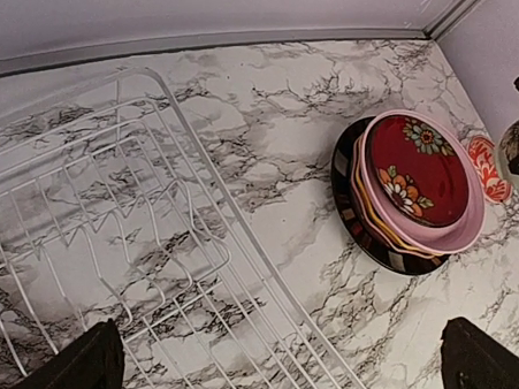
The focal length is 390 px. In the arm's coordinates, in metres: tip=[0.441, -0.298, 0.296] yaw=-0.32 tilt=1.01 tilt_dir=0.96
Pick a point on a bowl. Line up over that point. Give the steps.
Bowl: pixel (414, 164)
Spot straight below the gripper: (157, 345)
Gap right in the picture ≈ 0.288 m
Gap up in the picture ≈ 0.216 m
Picture right, in the arm's axes = (cos(yaw), sin(yaw)) = (cos(-0.32), sin(-0.32)) = (0.949, -0.315)
Picture up, in the arm's axes = (-sin(yaw), cos(yaw)) = (0.315, 0.949)
Move = gap right × picture right + gap up × picture up = 0.288 × (0.949, -0.315) + 0.216 × (0.315, 0.949) = (0.341, 0.114) m
New position = tip + move = (0.441, -0.298) + (0.341, 0.114) = (0.782, -0.184) m
Length of the move = √(0.341² + 0.114²) = 0.360 m
Lined up before moving (within 0.02 m)? 0.360 ≥ 0.02, so no
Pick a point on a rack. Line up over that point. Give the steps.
Rack: pixel (111, 212)
Spot straight below the gripper: (157, 345)
Gap right in the picture ≈ -0.058 m
Gap up in the picture ≈ 0.124 m
Picture right, in the arm's axes = (cos(yaw), sin(yaw)) = (cos(-0.32), sin(-0.32)) = (0.949, -0.315)
Picture up, in the arm's axes = (-sin(yaw), cos(yaw)) = (0.315, 0.949)
Move = gap right × picture right + gap up × picture up = -0.058 × (0.949, -0.315) + 0.124 × (0.315, 0.949) = (-0.016, 0.136) m
New position = tip + move = (0.441, -0.298) + (-0.016, 0.136) = (0.425, -0.162) m
Length of the move = √((-0.016)² + 0.136²) = 0.137 m
Lined up before moving (within 0.02 m)? 0.137 ≥ 0.02, so no
